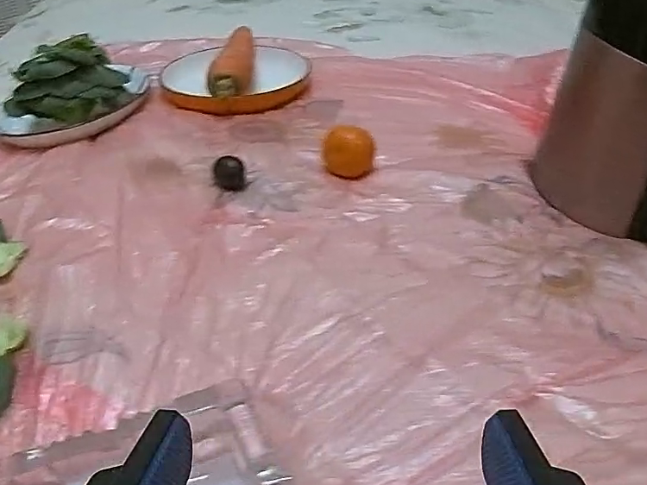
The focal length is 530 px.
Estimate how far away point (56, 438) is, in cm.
24.2
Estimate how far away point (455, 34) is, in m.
0.74
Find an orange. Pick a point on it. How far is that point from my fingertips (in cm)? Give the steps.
Where the fingertips would meet: pixel (330, 419), depth ≈ 13.1 cm
Orange: pixel (346, 152), depth ≈ 42.1 cm
Ahead = object depth - fingertip depth = 42.1 - 13.1 = 29.0 cm
Right of the fingertips ≈ 1.2 cm
Down from the fingertips ≈ -13.9 cm
Distance = √(ahead² + right² + down²) = √(29.0² + 1.2² + (-13.9)²) = 32.2 cm
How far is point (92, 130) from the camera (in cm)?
46.9
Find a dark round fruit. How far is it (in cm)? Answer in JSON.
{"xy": [231, 175], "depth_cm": 40.5}
